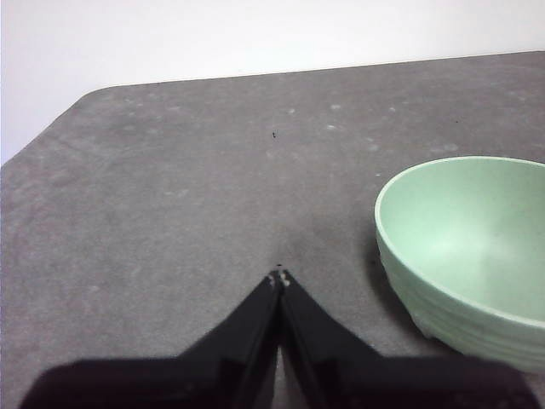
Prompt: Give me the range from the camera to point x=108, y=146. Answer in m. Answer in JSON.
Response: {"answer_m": 0.528}

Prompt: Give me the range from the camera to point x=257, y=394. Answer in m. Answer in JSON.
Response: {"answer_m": 0.089}

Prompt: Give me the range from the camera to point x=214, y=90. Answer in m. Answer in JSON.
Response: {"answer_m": 0.694}

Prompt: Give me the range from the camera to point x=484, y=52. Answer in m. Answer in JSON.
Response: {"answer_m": 0.741}

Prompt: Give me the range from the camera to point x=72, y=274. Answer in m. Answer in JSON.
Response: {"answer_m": 0.319}

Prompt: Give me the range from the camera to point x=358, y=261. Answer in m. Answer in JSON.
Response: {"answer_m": 0.308}

